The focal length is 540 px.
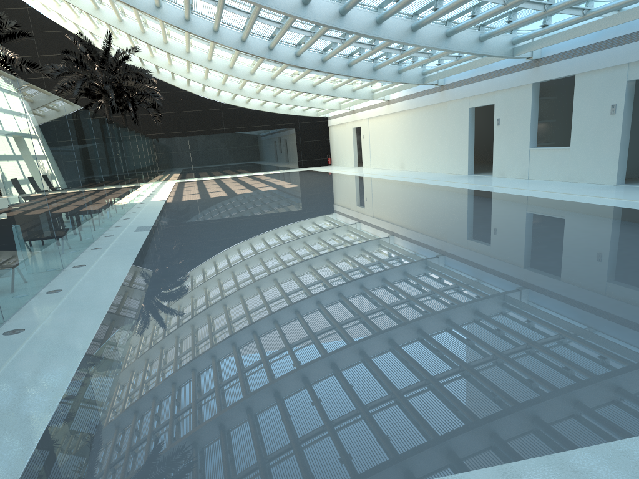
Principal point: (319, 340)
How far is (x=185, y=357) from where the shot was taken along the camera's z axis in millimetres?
4376

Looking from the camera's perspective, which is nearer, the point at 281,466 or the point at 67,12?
the point at 281,466

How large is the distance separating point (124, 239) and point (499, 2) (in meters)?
9.25

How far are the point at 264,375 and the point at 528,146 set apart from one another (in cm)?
1504

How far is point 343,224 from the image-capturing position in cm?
1078

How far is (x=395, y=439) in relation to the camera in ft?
9.58

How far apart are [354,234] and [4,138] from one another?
210 inches

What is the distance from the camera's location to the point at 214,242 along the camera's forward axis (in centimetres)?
984

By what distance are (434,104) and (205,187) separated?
11423mm

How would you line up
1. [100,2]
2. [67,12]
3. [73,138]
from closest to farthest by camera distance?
[73,138] → [100,2] → [67,12]

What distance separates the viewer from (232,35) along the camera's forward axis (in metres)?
18.4

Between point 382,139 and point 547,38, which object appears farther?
point 382,139

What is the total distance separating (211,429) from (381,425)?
0.99 metres

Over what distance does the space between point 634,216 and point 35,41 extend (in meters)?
36.4

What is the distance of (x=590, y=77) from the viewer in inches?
521

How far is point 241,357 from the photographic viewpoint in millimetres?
4274

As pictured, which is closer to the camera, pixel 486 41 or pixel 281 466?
pixel 281 466

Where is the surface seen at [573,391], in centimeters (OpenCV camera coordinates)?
(153, 31, 327)

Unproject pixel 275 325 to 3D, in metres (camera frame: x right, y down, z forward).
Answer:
(-0.40, -0.14, 4.97)

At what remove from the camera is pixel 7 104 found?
6759mm

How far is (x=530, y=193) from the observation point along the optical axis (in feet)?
43.0

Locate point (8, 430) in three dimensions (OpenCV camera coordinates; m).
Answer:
(-1.92, 0.56, 3.36)

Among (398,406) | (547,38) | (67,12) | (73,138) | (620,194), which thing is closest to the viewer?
(398,406)
